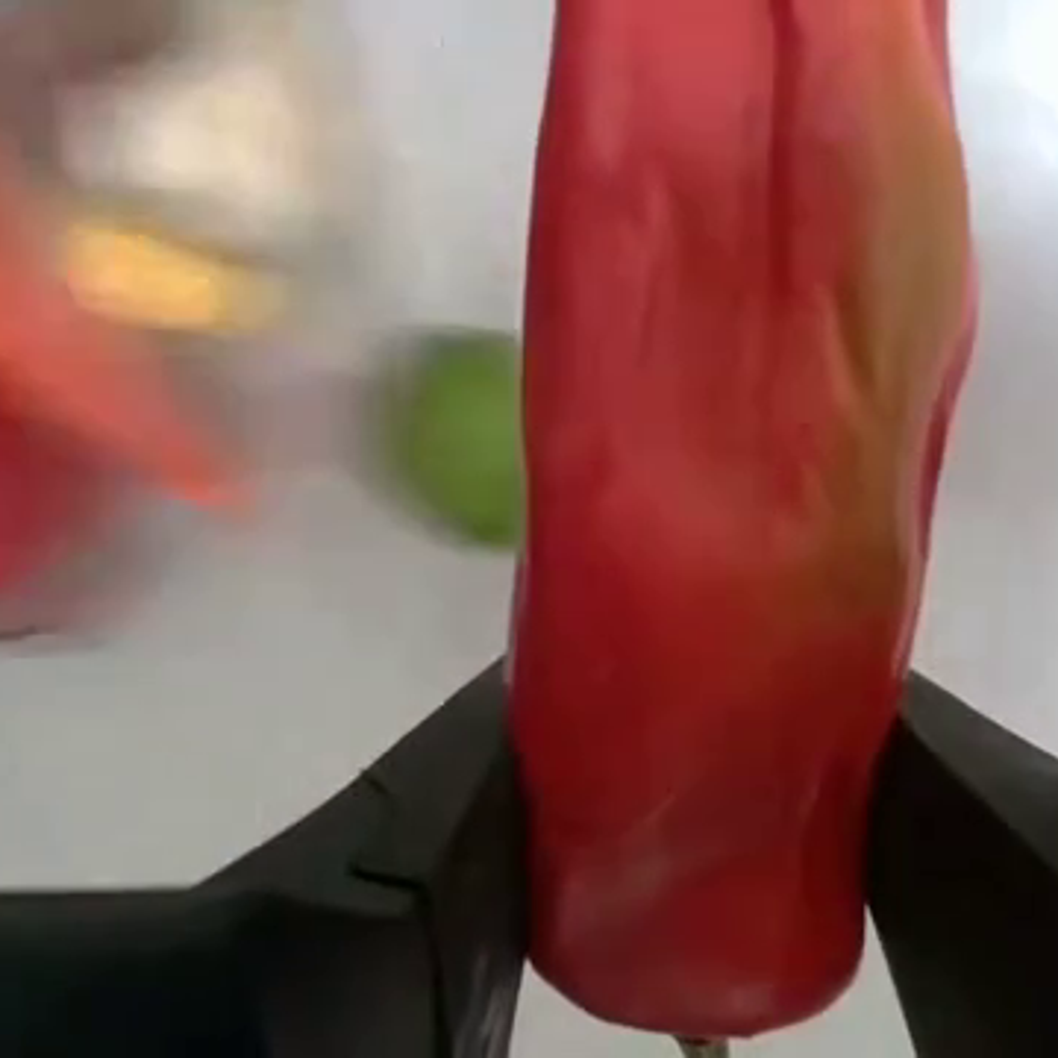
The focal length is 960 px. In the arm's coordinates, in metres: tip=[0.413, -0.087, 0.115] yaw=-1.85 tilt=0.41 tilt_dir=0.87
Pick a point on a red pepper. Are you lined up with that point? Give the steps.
Red pepper: pixel (718, 853)
Where the gripper would land: (685, 697)
Error right in the picture ≈ 0.011 m
Error up in the picture ≈ -0.003 m
Picture right, in the arm's axes = (cos(yaw), sin(yaw)) = (cos(-1.85), sin(-1.85)) = (-0.276, -0.961)
Picture up, in the arm's axes = (-sin(yaw), cos(yaw)) = (0.961, -0.276)
Move = error right × picture right + error up × picture up = 0.011 × (-0.276, -0.961) + (-0.003) × (0.961, -0.276) = (-0.006, -0.010) m
Target = tip + move = (0.413, -0.087) + (-0.006, -0.010) = (0.407, -0.097) m
Length of the move = √((-0.006)² + (-0.010)²) = 0.012 m
Lined up (within 0.02 m)? 0.012 < 0.02, so yes
